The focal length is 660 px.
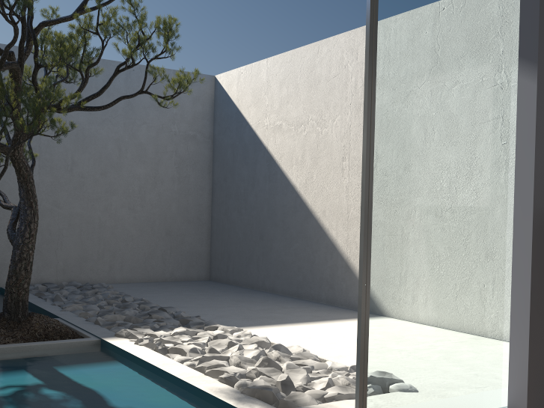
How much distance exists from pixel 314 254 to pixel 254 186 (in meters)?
1.44

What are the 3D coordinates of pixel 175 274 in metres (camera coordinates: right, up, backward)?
(-1.26, -0.92, -8.59)

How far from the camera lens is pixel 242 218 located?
27.0 feet

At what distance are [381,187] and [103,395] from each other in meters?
1.81

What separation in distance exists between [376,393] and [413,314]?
0.36 m

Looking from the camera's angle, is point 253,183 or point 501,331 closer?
point 501,331

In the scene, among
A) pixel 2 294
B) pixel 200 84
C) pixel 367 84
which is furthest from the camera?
pixel 200 84

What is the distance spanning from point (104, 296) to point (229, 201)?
239 centimetres

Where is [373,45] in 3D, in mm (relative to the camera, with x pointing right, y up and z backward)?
(394, 615, -2611)

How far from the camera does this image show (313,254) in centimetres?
702

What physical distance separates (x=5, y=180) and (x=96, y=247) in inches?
52.4

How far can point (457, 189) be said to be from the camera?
2903 millimetres

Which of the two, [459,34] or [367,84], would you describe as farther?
[459,34]

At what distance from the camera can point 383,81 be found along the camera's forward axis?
2657mm

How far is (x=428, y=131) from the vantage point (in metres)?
2.80

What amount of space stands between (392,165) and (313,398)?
1.25m

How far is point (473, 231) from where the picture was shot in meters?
2.96

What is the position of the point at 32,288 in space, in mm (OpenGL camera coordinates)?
(-2642, -932, -7162)

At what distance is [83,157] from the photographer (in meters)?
7.90

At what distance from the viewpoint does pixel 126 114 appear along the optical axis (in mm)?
8211

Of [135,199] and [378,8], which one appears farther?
[135,199]

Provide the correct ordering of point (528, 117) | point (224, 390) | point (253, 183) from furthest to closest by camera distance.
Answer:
point (253, 183) > point (224, 390) > point (528, 117)

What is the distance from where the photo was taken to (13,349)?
428 cm
